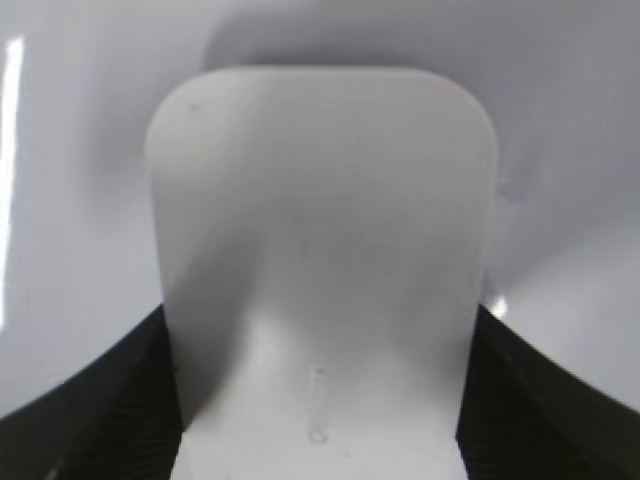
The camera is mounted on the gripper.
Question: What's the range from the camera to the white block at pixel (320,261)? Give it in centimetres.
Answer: 9.8 cm

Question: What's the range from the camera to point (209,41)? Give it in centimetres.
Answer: 12.0 cm

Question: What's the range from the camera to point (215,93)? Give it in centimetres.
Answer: 8.5 cm

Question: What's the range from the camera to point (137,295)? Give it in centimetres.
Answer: 15.7 cm

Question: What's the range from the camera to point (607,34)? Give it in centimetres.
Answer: 11.1 cm

